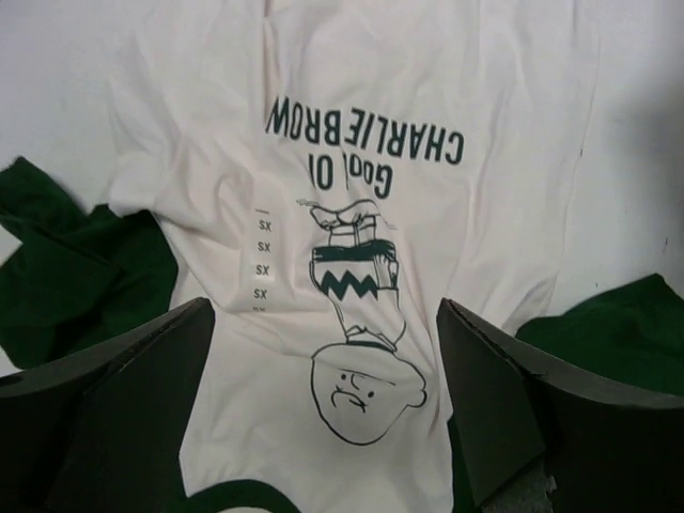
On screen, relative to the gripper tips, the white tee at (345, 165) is higher.
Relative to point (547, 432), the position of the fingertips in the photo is higher.
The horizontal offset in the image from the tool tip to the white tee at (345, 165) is 0.8cm right.
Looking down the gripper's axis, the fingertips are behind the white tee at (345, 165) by 20.3cm.
